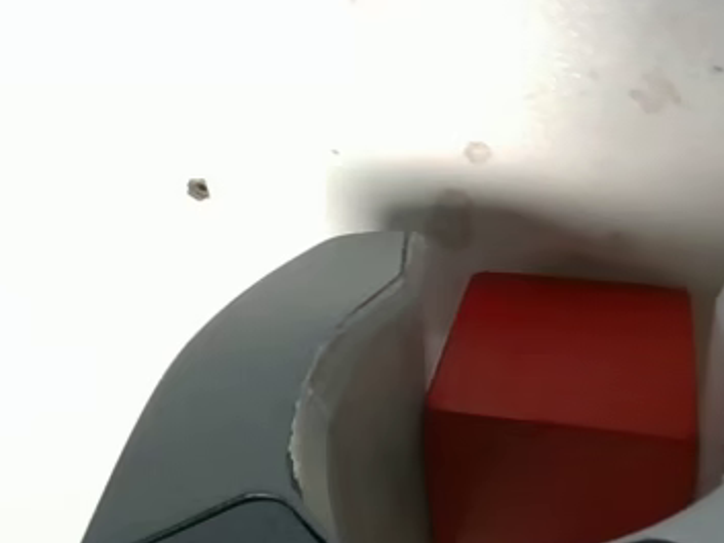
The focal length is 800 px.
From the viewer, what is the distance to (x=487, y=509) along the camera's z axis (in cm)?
11.8

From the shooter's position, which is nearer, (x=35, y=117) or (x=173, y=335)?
(x=35, y=117)

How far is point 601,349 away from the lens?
12.0 centimetres

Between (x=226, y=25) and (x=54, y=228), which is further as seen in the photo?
(x=54, y=228)

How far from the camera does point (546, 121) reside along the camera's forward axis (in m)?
0.128

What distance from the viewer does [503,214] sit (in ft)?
0.456

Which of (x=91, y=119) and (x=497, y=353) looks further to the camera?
(x=91, y=119)

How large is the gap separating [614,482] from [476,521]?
0.89 inches

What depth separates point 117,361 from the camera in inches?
7.51

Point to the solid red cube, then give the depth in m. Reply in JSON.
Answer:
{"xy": [567, 406], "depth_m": 0.110}

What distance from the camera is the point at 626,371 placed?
115mm

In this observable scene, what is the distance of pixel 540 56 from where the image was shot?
12.3 cm

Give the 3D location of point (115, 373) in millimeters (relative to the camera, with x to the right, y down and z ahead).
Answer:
(-58, 25, 193)

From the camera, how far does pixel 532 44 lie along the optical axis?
0.402 ft

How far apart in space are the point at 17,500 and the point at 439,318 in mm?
153

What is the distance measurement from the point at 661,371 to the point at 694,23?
0.166ft

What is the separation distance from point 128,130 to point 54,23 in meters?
0.022

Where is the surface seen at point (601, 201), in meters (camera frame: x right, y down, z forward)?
(0.040, -0.012, 0.132)
